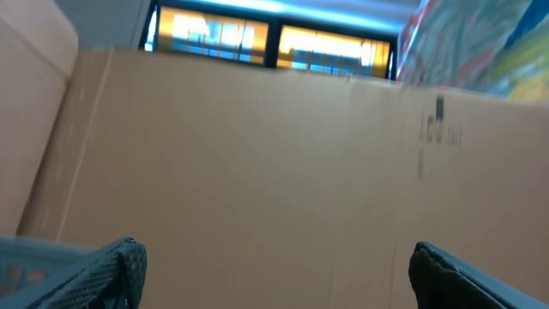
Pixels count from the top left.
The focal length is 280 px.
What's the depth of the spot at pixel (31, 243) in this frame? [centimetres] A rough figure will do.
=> 46
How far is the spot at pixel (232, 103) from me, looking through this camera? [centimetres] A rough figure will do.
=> 72
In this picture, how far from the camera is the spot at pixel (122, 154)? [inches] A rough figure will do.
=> 27
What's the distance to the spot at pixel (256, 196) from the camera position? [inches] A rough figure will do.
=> 26
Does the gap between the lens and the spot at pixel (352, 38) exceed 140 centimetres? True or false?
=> True.
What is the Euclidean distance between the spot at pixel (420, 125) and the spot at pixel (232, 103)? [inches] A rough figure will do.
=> 19
